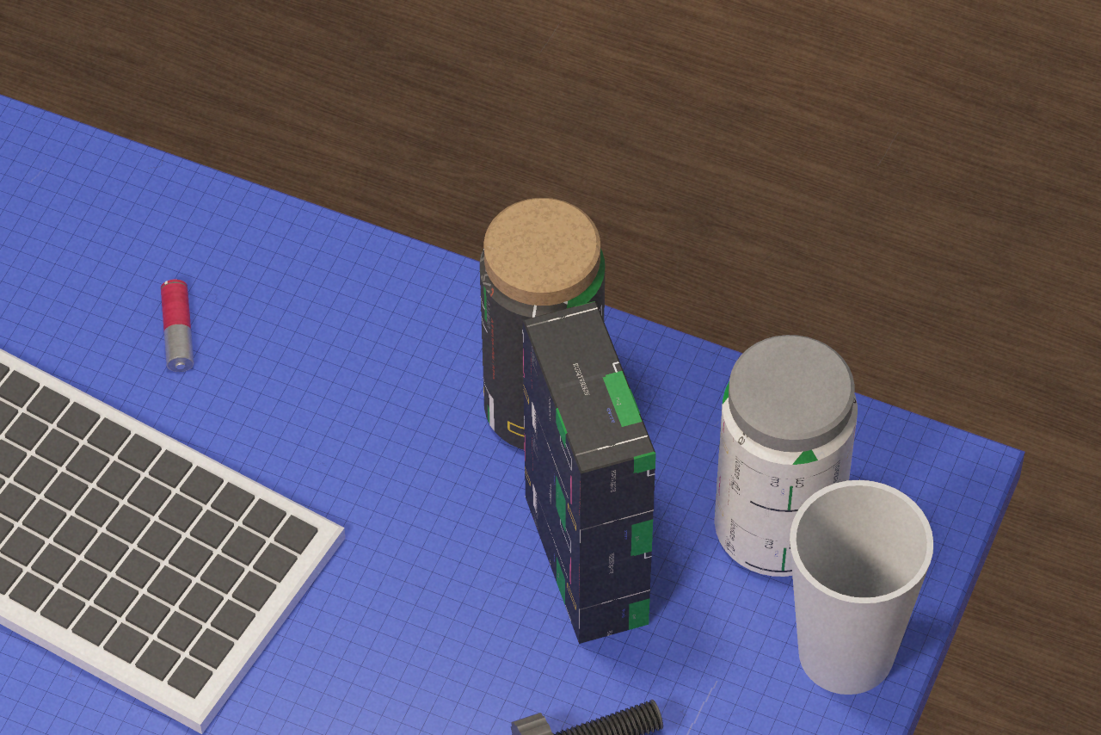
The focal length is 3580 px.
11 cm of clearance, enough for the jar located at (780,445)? yes
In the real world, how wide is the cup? ~6 cm
